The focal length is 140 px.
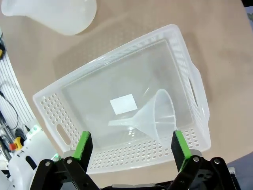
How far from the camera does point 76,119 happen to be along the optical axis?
13.20 inches

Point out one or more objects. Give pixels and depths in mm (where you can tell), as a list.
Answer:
- small white slip (123, 104): 300 mm
- frosted conical flask (59, 13): 248 mm
- clear funnel (158, 116)

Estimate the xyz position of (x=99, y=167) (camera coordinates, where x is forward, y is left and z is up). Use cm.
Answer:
(29.6, 6.4, -15.9)

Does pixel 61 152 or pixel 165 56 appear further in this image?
pixel 61 152

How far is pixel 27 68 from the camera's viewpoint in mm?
316

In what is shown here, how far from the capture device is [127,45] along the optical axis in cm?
18.7

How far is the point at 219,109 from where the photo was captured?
0.868 feet

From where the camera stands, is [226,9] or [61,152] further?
[61,152]

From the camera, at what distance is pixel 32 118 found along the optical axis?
0.567 meters

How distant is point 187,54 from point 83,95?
0.230 m

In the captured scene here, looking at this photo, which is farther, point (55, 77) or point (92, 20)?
point (55, 77)

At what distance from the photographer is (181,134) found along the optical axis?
122mm

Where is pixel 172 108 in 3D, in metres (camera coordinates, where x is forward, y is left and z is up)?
(0.285, -0.092, -0.023)

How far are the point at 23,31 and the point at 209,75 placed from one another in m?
0.462

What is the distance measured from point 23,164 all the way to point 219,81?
636 millimetres

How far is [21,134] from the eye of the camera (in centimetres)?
60.8

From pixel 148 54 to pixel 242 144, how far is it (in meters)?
0.344

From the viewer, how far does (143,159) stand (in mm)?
269
